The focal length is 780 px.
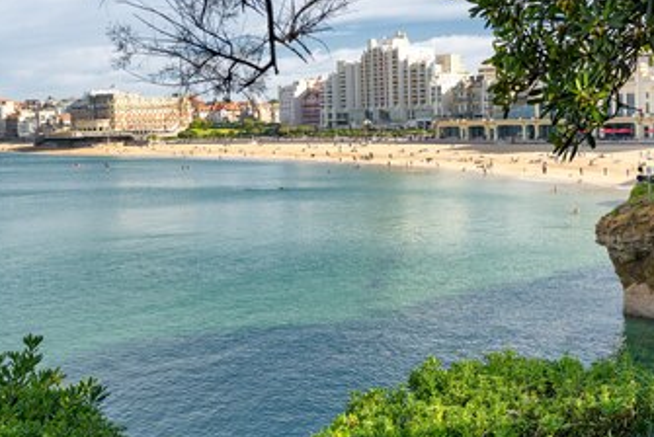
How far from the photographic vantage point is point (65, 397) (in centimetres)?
561

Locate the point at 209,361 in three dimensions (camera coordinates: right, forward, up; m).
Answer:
(-3.16, 21.62, -3.86)

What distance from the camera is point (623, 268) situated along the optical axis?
81.9ft

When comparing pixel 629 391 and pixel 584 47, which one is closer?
pixel 584 47

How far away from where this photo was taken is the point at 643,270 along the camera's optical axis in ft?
80.0

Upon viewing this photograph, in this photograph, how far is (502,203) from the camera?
59.7 meters

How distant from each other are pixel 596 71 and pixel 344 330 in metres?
21.6

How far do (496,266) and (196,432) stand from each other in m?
20.5

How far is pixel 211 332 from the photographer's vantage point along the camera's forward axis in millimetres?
24760

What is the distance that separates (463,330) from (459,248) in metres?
16.5

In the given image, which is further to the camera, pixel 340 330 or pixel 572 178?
pixel 572 178

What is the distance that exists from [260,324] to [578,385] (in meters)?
17.3

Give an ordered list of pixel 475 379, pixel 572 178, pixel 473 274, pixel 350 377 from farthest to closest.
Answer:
pixel 572 178 > pixel 473 274 > pixel 350 377 > pixel 475 379

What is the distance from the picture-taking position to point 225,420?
17033mm

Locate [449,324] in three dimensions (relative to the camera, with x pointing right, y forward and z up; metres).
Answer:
(3.84, 24.56, -3.29)

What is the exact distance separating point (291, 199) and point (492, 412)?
202 feet

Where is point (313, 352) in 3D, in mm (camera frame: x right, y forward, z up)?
(-364, 22022, -3683)

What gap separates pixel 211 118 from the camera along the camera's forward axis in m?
5.11

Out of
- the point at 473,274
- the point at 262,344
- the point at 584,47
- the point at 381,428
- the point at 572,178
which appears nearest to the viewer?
the point at 584,47

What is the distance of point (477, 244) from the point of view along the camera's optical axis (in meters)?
40.5

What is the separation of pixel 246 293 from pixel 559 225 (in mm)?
23123

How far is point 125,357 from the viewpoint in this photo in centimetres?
2233

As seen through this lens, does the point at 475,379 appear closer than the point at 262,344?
Yes
